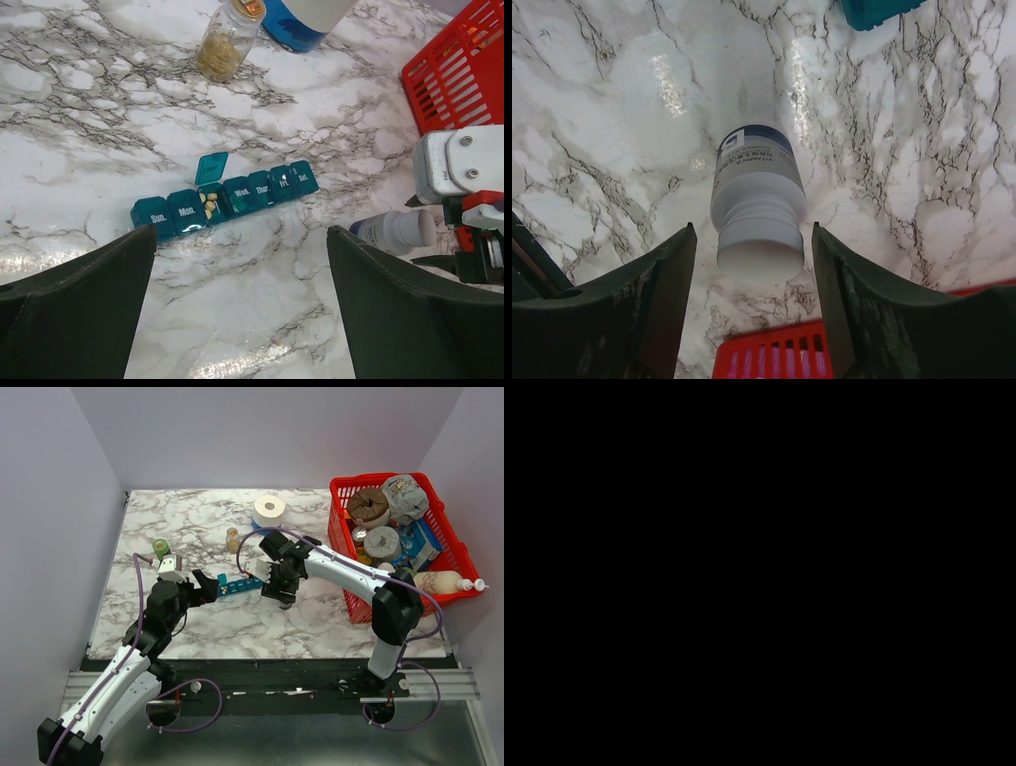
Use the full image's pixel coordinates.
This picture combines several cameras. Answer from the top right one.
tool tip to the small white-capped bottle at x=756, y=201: 2 centimeters.
